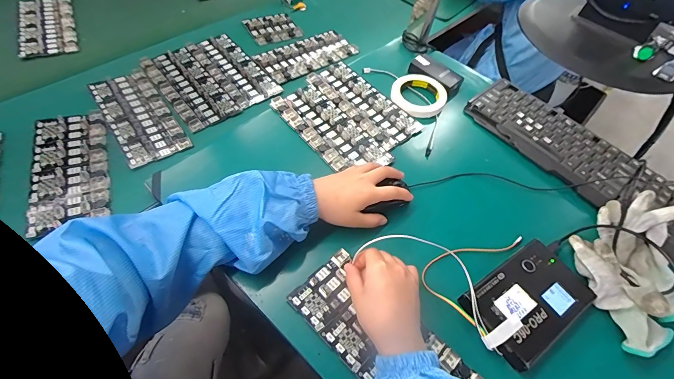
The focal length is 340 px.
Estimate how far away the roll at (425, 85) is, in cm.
65.6
